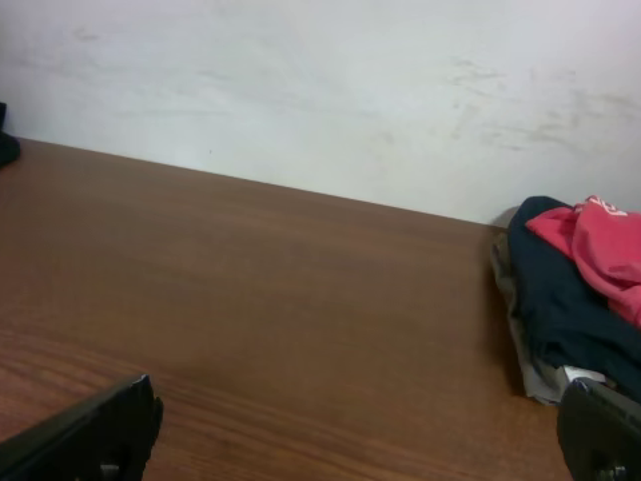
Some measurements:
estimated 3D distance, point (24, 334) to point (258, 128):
39 centimeters
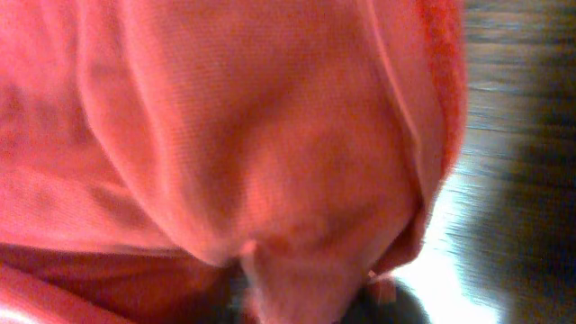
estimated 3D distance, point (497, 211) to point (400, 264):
3 centimeters
